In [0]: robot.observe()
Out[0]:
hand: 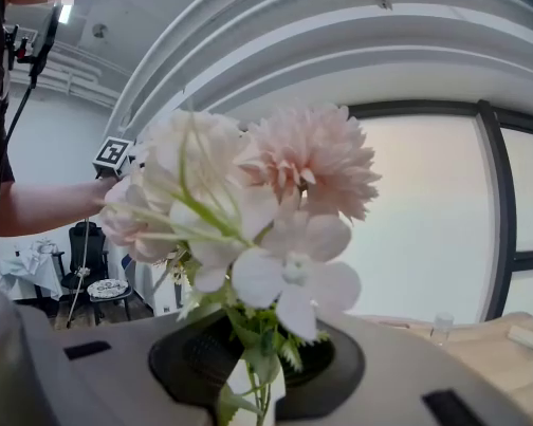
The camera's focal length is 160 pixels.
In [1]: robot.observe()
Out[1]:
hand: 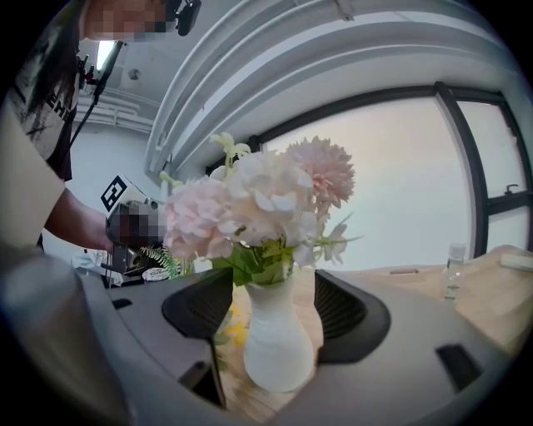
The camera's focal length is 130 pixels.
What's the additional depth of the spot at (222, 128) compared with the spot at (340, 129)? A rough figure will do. 260 millimetres farther.
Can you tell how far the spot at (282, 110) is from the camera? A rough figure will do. It's 791 millimetres away.
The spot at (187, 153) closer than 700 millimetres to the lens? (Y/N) N.
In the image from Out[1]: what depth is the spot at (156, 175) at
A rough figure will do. Estimated at 1864 millimetres.
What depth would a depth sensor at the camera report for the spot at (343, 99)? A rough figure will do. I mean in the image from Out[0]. Roughly 776 millimetres from the viewpoint.
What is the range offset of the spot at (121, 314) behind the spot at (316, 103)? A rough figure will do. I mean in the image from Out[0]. Looks like 434 millimetres.
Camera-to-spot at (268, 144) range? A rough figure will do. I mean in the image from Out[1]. I'd estimate 1145 millimetres.
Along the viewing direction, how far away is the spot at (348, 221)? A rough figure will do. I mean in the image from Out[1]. Depth: 757 millimetres.
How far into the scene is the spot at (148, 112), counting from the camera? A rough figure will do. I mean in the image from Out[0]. Somewhere near 1013 millimetres.
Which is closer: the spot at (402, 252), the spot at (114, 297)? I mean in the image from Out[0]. Pretty sure it's the spot at (402, 252).
